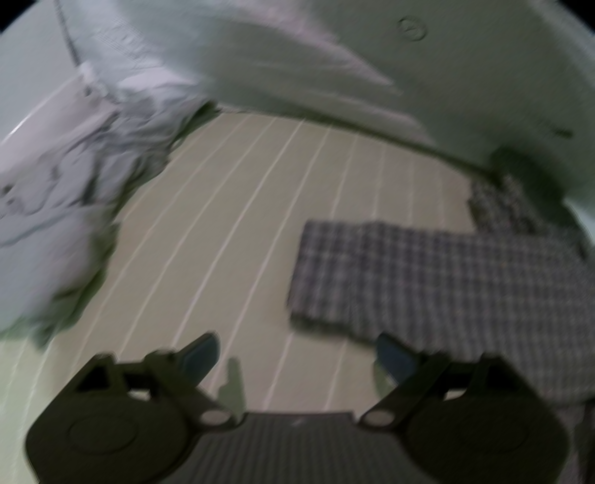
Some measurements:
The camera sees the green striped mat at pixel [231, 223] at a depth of 0.23 metres.
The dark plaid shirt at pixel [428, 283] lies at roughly 0.20 metres from the camera.
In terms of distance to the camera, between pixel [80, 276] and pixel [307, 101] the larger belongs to pixel [307, 101].
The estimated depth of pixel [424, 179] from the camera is 0.29 metres.
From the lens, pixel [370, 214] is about 0.25 metres away.
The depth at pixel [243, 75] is 0.29 metres.
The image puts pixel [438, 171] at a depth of 0.30 metres.
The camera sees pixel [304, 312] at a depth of 0.19 metres.
